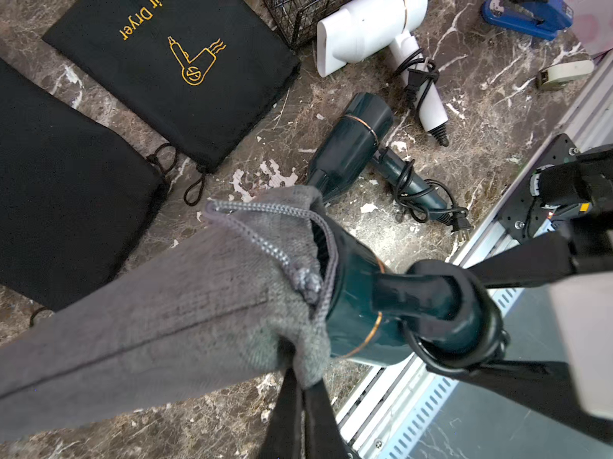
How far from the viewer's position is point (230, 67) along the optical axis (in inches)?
13.74

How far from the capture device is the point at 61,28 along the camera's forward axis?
30.3 cm

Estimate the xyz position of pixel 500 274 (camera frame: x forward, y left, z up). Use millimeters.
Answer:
(137, -101, -22)

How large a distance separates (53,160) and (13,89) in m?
0.087

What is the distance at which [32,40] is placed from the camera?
0.306 m

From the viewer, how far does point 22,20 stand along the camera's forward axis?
0.304 m

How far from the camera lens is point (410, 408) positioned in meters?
0.399

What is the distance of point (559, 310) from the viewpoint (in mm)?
69

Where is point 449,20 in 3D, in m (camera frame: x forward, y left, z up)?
(0.431, -0.238, 0.325)

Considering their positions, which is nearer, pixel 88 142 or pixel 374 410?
pixel 88 142

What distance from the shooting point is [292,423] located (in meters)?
0.065

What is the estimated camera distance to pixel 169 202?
0.335 m

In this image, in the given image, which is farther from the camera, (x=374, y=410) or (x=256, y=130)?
(x=374, y=410)

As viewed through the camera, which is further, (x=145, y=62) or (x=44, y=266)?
(x=145, y=62)

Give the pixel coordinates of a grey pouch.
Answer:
(141,318)

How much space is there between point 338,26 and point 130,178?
310 mm

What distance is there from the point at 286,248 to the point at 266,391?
0.337 metres

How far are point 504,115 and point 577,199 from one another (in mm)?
166

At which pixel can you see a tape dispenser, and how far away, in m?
(564, 72), 0.439 m

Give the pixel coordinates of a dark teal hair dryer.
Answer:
(356,294)
